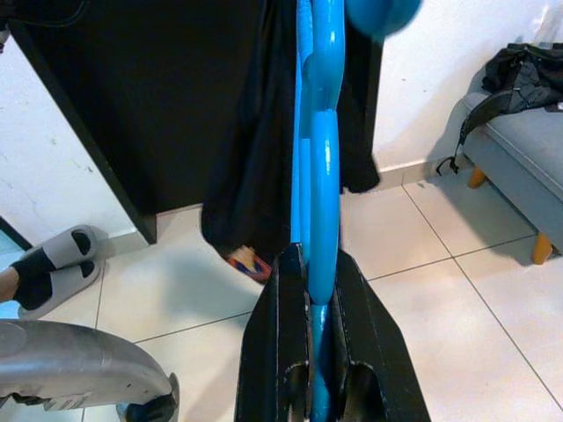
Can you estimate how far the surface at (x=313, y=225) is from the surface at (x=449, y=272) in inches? 42.9
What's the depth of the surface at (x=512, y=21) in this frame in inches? 38.0
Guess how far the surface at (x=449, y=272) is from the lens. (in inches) 40.6
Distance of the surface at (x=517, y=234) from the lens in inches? 42.7
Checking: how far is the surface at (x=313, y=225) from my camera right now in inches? 2.9
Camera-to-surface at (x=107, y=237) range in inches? 46.8
